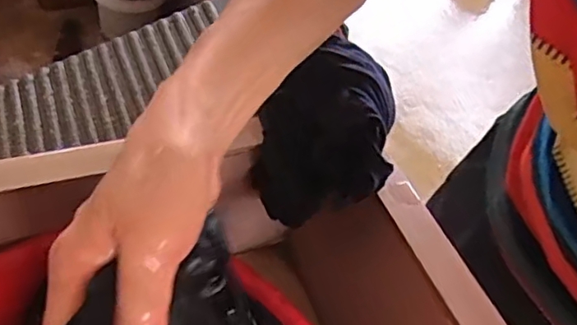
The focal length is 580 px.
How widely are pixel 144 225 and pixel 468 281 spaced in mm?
359

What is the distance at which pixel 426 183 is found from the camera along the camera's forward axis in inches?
63.71

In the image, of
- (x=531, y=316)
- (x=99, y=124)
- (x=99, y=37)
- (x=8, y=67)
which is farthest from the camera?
(x=99, y=37)

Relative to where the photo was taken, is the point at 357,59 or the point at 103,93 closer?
the point at 357,59

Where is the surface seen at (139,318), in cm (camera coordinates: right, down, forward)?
(-5.6, 5.8, 21.4)

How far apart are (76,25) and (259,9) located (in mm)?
614

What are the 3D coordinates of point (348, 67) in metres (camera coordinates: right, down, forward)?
(0.047, -0.079, 0.485)

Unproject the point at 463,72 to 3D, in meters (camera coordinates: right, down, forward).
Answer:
(0.521, -0.282, 1.880)

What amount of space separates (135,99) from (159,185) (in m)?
0.393

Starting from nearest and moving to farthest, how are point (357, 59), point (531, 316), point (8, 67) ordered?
point (357, 59) → point (531, 316) → point (8, 67)

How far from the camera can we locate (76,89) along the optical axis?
606 mm

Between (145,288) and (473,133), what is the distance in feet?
5.364

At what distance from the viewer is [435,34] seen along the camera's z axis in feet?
6.112

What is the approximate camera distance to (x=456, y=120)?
1.768m

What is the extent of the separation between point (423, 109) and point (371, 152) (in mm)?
1350

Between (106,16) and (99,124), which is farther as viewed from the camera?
(106,16)

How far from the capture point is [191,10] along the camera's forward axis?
25.91 inches

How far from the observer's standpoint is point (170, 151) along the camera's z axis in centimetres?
23.1

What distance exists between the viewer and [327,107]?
474 millimetres

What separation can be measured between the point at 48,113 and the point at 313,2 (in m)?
0.369

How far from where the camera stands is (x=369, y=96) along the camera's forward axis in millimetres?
474

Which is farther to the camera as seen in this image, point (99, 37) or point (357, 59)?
point (99, 37)

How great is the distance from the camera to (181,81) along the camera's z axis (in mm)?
270
